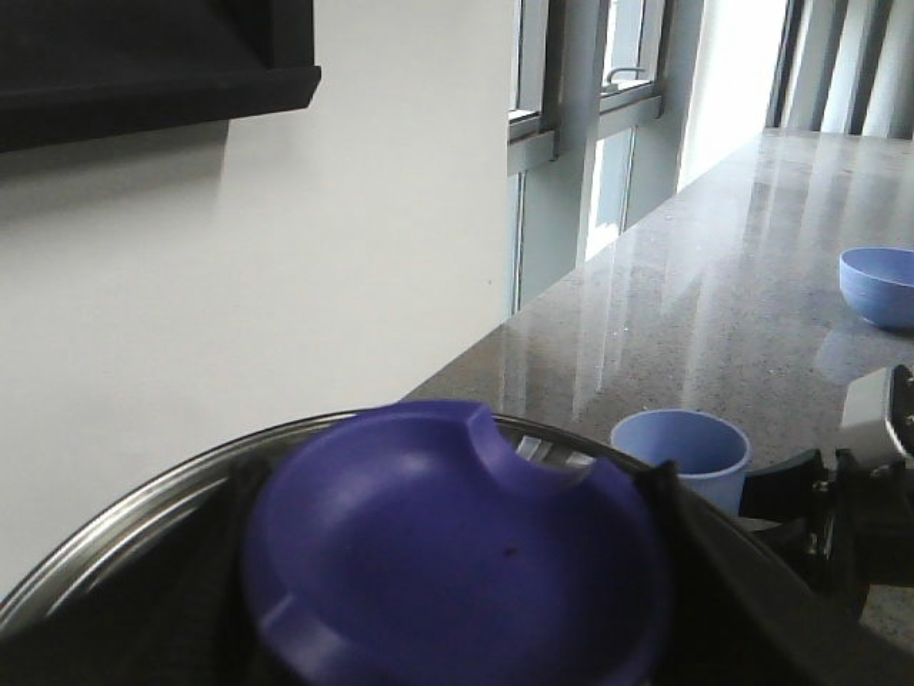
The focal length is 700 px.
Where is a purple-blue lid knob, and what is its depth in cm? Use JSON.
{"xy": [444, 542], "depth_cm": 9.5}
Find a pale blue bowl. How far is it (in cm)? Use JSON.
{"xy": [880, 283], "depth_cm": 80.8}
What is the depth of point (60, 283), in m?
0.366
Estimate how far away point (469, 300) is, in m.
0.776
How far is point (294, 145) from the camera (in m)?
0.493
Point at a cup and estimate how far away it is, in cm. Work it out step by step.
Position in the image: (679, 450)
Edge pixels: (636, 413), (744, 477)
Apparent span = sqrt((744 - 636)**2 + (477 - 413)**2) = 126 px
Physical span ~ 8.1 cm
Depth = focal length * physical span / apparent span = 700 * 8.1 / 126 = 45.0 cm
